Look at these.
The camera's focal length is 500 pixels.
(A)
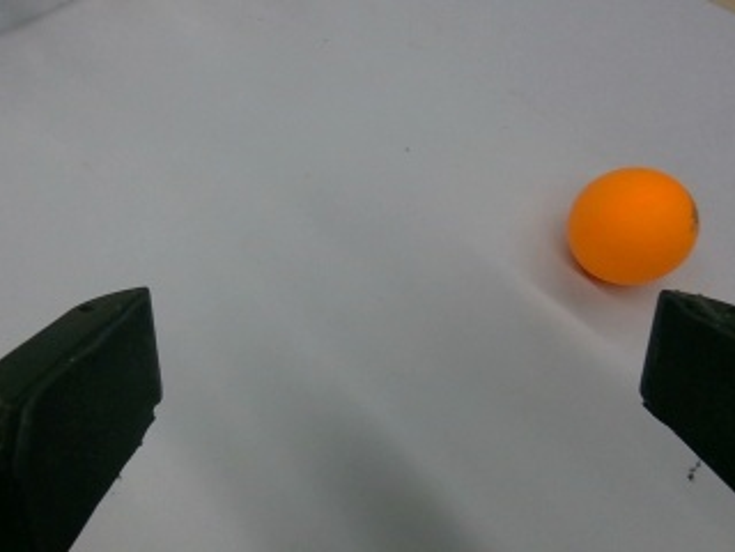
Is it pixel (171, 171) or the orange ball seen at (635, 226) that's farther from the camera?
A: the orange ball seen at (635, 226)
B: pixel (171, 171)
B: pixel (171, 171)
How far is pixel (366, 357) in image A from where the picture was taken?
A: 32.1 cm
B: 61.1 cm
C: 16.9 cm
C: 16.9 cm
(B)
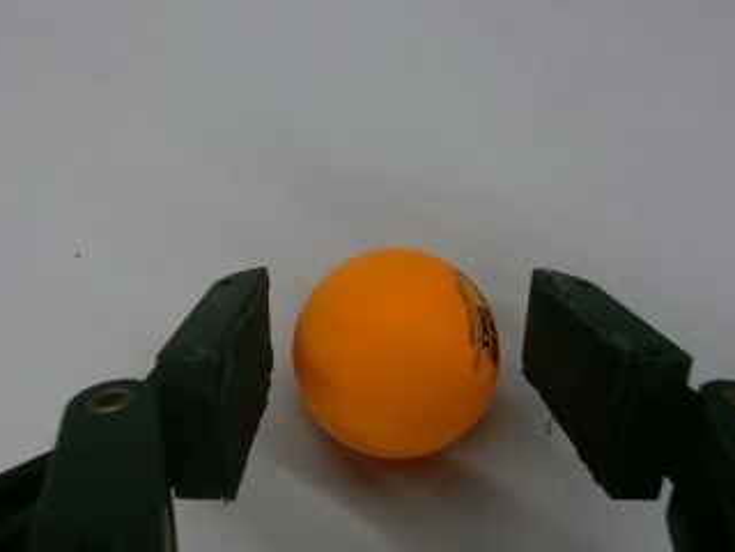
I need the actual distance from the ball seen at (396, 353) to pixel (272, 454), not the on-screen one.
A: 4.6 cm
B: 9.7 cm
A: 4.6 cm
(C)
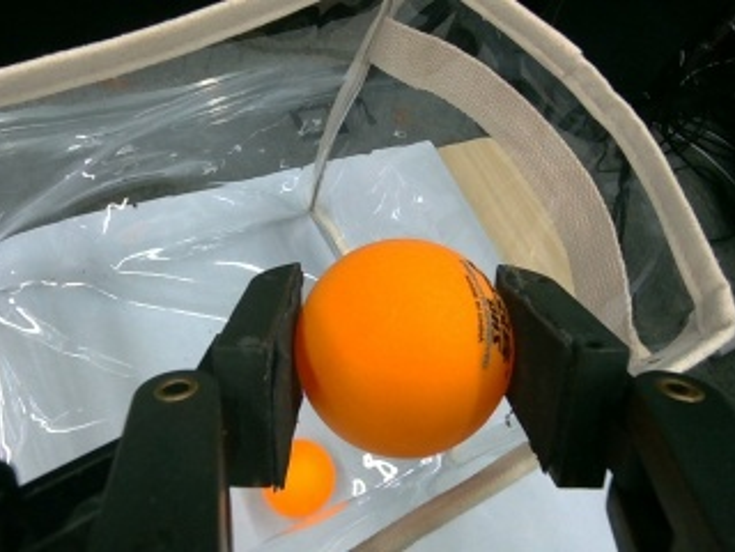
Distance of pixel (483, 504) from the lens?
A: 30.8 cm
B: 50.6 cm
A: 30.8 cm
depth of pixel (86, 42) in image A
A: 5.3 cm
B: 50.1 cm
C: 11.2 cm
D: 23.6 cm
D: 23.6 cm
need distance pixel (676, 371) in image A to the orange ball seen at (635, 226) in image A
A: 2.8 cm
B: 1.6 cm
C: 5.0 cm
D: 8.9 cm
D: 8.9 cm
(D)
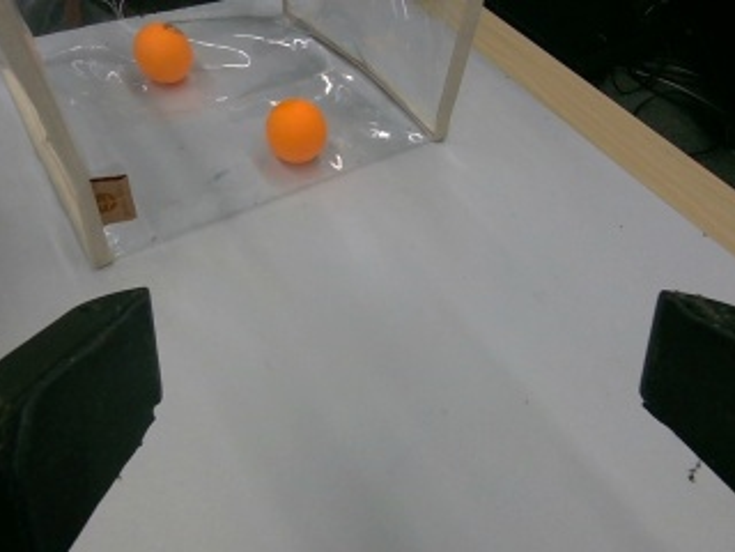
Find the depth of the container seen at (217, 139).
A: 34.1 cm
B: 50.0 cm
A: 34.1 cm
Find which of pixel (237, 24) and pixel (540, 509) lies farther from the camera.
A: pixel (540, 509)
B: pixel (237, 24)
B: pixel (237, 24)
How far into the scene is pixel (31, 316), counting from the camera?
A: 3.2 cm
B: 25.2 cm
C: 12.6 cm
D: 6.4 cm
B: 25.2 cm
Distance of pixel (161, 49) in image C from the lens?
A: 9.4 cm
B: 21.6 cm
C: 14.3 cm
C: 14.3 cm
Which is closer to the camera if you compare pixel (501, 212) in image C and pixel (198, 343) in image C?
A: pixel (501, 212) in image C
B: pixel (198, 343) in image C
B: pixel (198, 343) in image C
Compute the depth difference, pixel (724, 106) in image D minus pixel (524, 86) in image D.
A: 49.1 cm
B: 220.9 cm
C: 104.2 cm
C: 104.2 cm
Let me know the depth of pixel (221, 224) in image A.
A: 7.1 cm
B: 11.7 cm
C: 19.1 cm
C: 19.1 cm
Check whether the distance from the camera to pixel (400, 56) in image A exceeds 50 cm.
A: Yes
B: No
B: No
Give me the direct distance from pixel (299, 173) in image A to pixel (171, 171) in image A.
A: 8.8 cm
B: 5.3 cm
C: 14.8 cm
B: 5.3 cm
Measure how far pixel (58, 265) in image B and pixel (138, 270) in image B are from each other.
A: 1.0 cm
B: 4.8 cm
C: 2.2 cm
C: 2.2 cm
